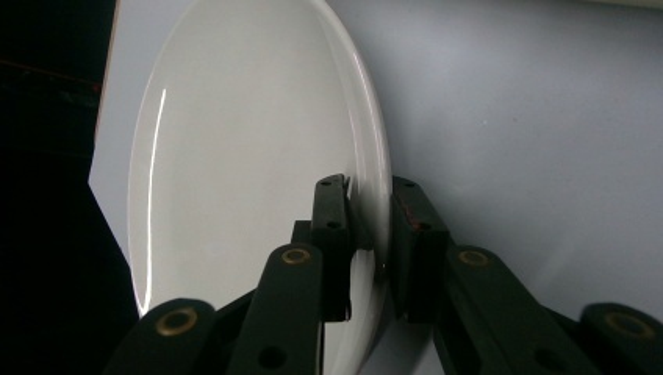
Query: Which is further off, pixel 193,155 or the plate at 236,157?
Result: pixel 193,155
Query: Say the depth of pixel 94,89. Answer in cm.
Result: around 156cm
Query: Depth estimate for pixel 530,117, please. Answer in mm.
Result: around 82mm
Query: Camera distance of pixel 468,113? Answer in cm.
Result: around 9cm
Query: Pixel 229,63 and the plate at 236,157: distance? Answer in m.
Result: around 0.05m
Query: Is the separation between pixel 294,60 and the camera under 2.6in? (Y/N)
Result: N
